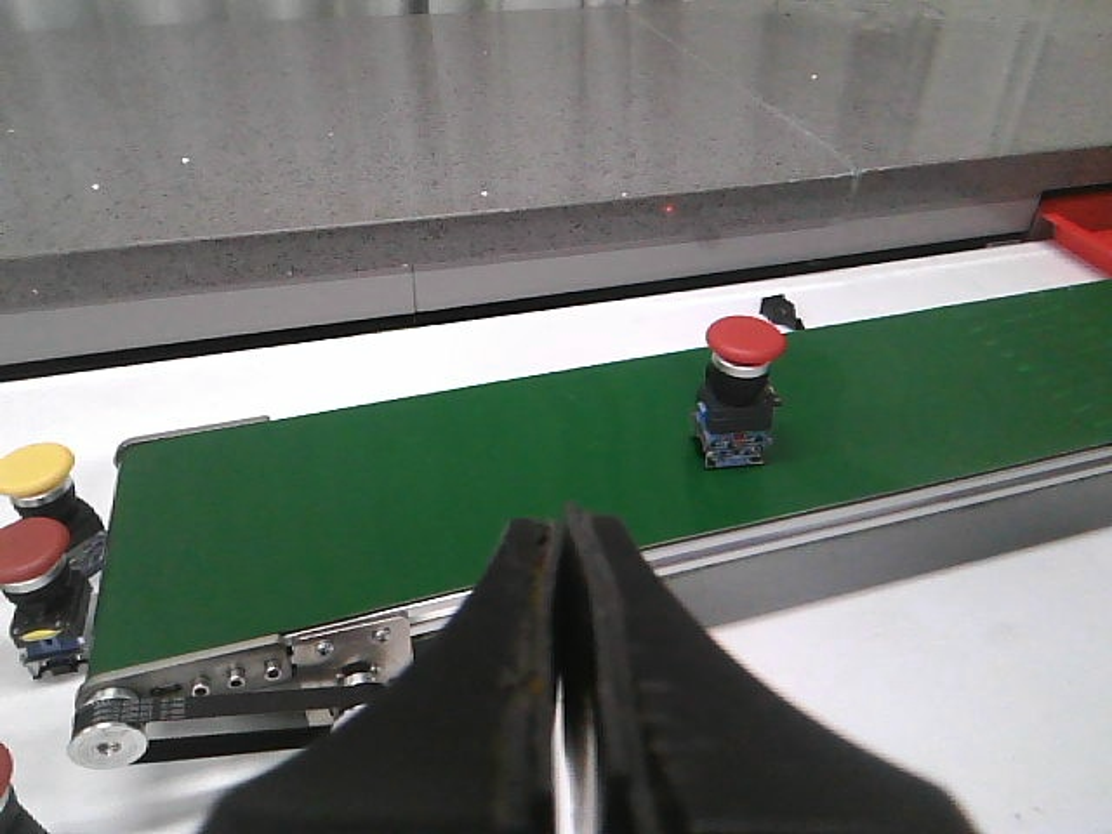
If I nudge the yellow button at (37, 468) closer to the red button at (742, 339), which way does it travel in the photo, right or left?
right
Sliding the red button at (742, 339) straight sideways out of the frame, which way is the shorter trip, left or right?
right
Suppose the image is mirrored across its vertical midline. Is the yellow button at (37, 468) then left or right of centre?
right
